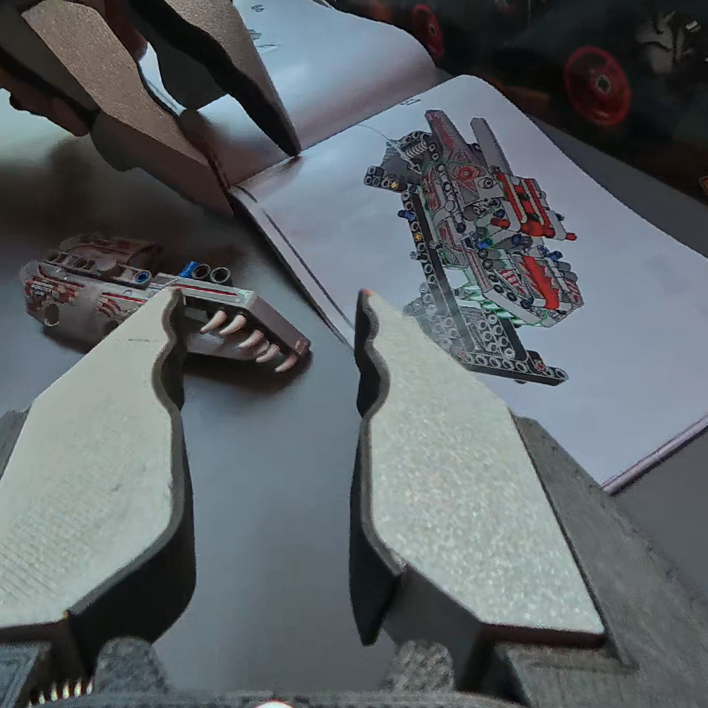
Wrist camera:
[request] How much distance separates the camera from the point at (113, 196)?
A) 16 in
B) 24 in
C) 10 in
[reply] C)
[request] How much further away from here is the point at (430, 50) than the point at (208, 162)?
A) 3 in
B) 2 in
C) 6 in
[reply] A)
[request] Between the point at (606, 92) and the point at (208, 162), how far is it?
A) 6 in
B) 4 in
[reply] A)
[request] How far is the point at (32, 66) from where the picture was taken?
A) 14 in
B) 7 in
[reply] B)
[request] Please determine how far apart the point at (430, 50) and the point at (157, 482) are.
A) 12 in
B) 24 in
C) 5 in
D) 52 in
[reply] A)
